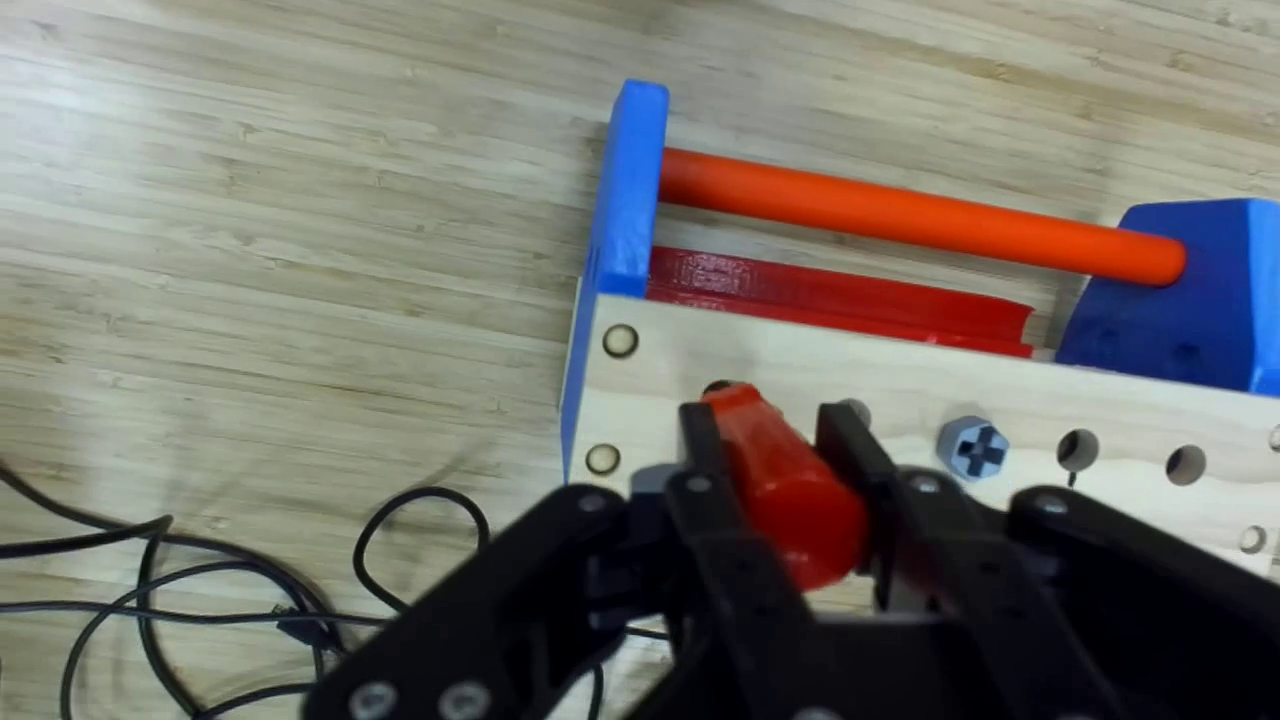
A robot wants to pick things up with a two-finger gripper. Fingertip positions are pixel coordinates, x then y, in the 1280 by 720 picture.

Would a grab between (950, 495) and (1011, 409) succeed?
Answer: Yes

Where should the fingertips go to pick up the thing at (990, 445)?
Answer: [[932, 495], [998, 387]]

